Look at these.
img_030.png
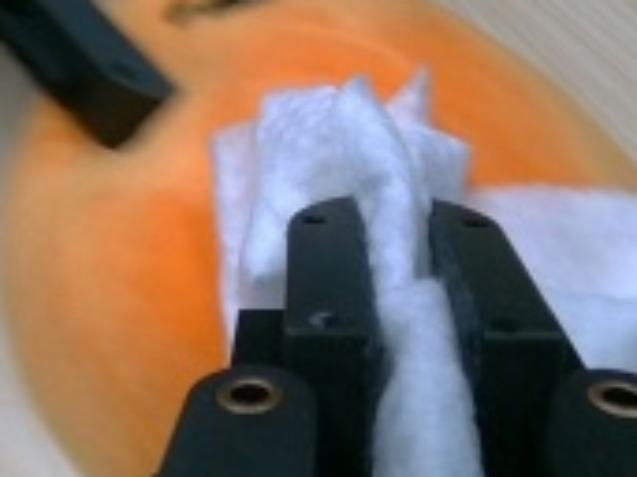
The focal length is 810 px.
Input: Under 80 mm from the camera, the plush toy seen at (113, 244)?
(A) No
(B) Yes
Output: A
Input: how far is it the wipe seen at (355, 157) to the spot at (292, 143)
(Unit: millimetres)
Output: 13 mm
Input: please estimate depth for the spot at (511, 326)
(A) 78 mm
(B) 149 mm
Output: A
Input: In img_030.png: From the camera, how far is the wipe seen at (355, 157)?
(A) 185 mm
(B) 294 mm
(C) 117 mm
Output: C
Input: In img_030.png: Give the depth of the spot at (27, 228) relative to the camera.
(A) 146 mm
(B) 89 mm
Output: A
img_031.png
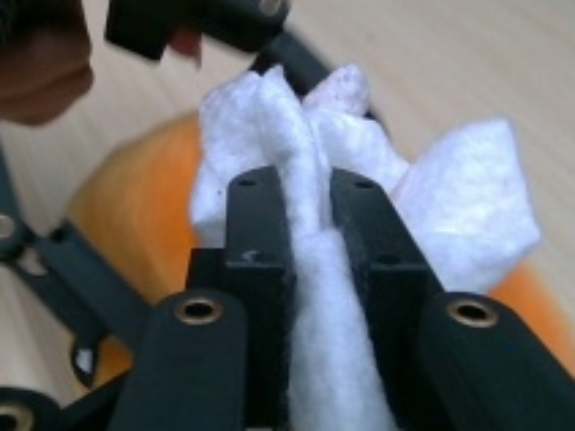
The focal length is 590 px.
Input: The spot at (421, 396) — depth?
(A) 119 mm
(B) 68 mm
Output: B
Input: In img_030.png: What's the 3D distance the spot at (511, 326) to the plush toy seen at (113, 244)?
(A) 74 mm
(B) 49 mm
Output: A
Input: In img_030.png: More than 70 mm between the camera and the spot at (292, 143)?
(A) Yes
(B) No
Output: A
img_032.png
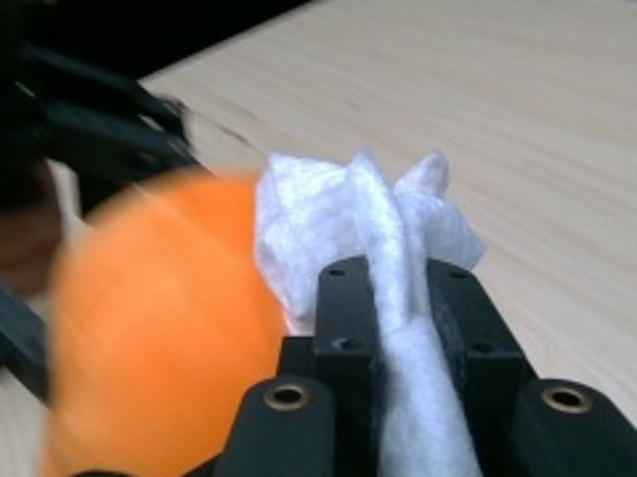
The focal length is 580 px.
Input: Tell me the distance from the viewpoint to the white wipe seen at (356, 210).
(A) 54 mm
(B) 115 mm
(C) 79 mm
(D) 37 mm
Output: B
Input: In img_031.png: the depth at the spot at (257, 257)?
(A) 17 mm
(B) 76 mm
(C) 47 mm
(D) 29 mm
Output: B
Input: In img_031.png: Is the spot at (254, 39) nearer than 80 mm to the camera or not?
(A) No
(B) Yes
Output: A
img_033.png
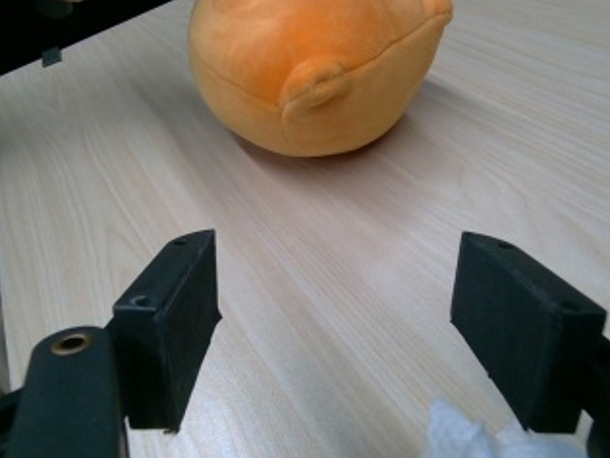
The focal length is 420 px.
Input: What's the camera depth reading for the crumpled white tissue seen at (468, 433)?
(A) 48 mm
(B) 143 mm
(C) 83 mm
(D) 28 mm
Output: B
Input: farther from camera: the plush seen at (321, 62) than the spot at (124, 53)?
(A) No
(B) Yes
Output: A
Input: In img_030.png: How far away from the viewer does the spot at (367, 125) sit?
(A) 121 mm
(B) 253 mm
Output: A
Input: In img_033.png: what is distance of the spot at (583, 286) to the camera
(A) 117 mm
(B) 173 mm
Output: B
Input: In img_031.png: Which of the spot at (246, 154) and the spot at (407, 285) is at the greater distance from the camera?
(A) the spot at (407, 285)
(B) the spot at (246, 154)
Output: B
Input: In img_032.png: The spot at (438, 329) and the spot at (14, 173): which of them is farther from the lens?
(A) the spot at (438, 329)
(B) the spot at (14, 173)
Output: B
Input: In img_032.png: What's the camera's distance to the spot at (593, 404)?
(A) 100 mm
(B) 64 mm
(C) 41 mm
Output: B
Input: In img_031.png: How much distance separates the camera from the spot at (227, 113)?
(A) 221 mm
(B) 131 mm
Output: B
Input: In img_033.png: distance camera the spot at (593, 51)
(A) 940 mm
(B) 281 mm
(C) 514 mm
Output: B
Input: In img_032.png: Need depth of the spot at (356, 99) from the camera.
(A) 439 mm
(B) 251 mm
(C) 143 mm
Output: A
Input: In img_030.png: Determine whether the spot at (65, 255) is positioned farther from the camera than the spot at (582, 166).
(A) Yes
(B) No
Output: B
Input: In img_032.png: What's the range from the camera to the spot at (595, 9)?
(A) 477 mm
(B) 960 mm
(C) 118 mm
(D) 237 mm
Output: A
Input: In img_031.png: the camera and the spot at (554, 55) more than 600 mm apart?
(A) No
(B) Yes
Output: A
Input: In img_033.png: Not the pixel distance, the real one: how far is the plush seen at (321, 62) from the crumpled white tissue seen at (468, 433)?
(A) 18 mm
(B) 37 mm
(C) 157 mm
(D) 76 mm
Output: C
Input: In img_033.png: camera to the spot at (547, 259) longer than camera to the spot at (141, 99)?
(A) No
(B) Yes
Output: A
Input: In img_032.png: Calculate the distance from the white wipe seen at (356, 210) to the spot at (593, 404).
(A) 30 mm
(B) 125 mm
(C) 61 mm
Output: C
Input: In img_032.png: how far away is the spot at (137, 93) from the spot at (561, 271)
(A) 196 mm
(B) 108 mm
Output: A
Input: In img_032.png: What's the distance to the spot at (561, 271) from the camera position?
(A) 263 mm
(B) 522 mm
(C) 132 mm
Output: A
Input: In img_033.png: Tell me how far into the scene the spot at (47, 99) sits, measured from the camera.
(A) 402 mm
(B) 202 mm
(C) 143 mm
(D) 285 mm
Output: A
